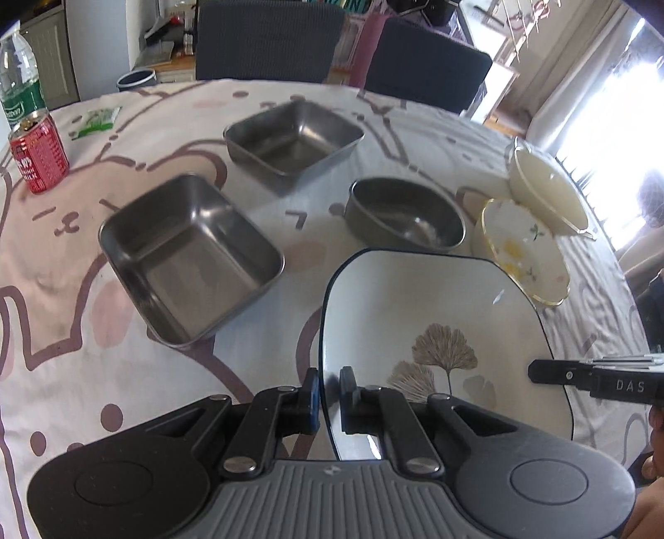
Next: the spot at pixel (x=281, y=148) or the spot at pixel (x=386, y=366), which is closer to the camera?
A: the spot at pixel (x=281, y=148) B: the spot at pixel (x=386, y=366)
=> B
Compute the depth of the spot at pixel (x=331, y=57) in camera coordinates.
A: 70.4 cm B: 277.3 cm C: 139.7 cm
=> A
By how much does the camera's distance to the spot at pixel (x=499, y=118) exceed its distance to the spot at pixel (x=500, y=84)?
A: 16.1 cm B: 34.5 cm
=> B
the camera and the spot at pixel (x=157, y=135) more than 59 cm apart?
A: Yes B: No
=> B
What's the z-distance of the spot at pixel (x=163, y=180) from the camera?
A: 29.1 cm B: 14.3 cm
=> A
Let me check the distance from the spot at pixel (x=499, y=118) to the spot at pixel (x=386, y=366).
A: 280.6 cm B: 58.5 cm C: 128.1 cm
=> A
